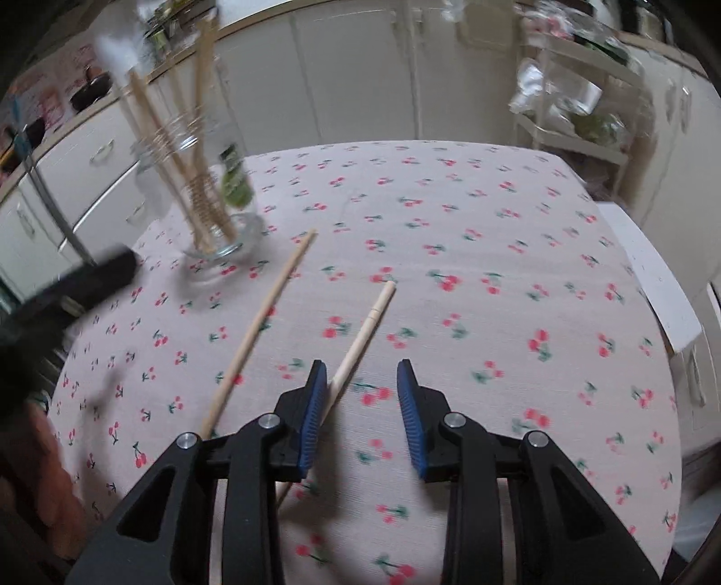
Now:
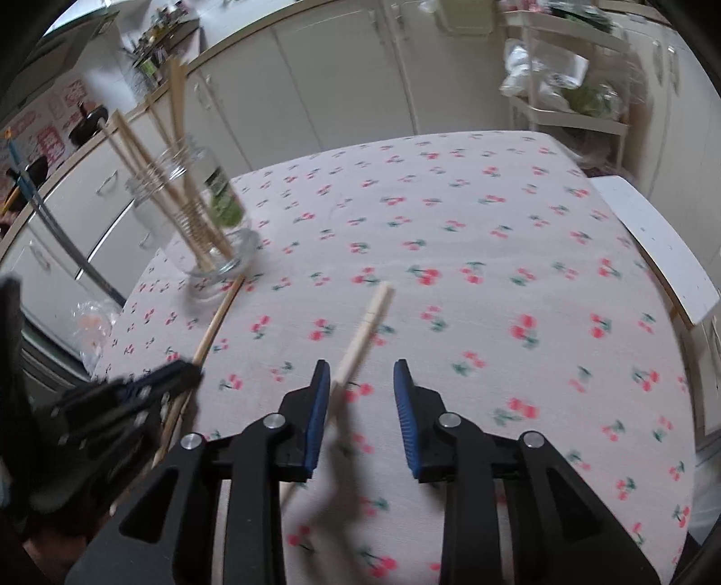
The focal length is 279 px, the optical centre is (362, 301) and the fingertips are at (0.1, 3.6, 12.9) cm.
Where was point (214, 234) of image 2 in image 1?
[219, 213]
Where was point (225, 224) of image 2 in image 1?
[234, 204]
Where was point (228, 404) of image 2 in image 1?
[226, 401]
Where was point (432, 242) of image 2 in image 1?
[451, 249]
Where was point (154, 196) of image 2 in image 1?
[161, 164]
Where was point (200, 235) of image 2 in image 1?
[205, 212]
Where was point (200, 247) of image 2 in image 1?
[203, 226]
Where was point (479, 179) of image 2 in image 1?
[496, 192]
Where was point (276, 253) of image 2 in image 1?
[284, 241]
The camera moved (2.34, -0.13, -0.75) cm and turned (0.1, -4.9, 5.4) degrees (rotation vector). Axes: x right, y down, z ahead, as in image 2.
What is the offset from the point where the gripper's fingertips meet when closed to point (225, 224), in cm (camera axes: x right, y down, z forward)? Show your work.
Match in image 1: (234, 204)
Lens distortion: significant, but it mostly cancels in the depth
Corrected for the turn = (234, 204) rotated by (-0.1, 4.9, -5.4) degrees = (254, 219)
Shift in x = 254 - 225 = 29 px
Pixels from centre = 254 - 362 = -108 px
Depth = (focal length * move right - pixels from centre * move ahead) / shift = (279 * 2.34 - (-108) * (-0.75)) / 29 = (652.86 - 81) / 29 = 571.86 / 29 = 19.7 cm
Right of the camera ≈ -11.0 cm
Down from the camera ≈ -6.2 cm
Offset = (right, down, depth) - fingertips = (-11.0, -6.2, 19.7) - (0.1, 3.6, 12.9) = (-11.1, -9.8, 6.8) cm
Between the fingers? no
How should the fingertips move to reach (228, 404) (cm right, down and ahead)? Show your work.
Match in image 1: (226, 401)
Lens distortion: too large to triangulate
Depth ≈ 14.6 cm
Right of the camera ≈ -8.2 cm
Down from the camera ≈ 6.2 cm
Offset = (right, down, depth) - fingertips = (-8.2, 6.2, 14.6) - (0.1, 3.6, 12.9) = (-8.3, 2.6, 1.7) cm
Between the fingers? no
